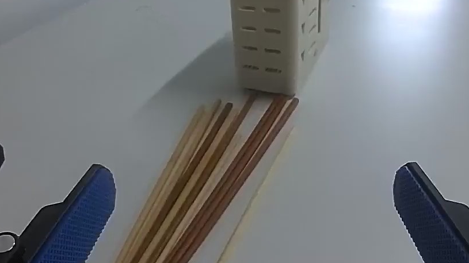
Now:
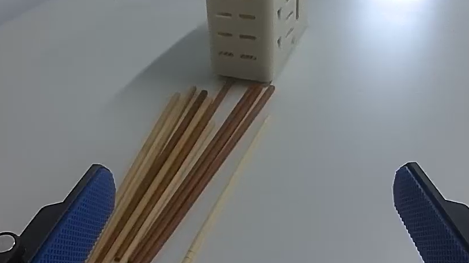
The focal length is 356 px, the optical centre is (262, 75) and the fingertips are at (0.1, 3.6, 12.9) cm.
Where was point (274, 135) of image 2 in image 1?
[299, 147]
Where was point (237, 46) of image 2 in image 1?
[262, 59]
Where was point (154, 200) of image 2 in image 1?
[183, 211]
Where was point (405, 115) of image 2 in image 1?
[423, 126]
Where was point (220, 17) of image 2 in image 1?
[245, 31]
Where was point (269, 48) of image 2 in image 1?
[293, 61]
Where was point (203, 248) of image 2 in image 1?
[233, 257]
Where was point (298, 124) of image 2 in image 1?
[322, 136]
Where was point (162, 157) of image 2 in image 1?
[190, 168]
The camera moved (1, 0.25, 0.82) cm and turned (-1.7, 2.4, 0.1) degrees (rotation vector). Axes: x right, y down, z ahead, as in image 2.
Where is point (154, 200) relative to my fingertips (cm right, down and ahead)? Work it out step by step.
Match in image 1: (183, 211)
Lens distortion: too large to triangulate
Depth by eye ≈ 24.6 cm
Right of the camera ≈ -8.1 cm
Down from the camera ≈ 9.4 cm
Offset = (right, down, depth) − fingertips = (-8.1, 9.4, 24.6) − (0.1, 3.6, 12.9) = (-8.2, 5.8, 11.7) cm
Is that point where the fingertips would close? no
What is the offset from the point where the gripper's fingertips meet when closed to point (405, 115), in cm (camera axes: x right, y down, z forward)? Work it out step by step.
Match in image 1: (423, 126)
Lens distortion: too large to triangulate
Depth by eye ≈ 34.1 cm
Right of the camera ≈ 14.6 cm
Down from the camera ≈ 4.1 cm
Offset = (right, down, depth) − fingertips = (14.6, 4.1, 34.1) − (0.1, 3.6, 12.9) = (14.5, 0.5, 21.2) cm
Is that point where the fingertips would close? no
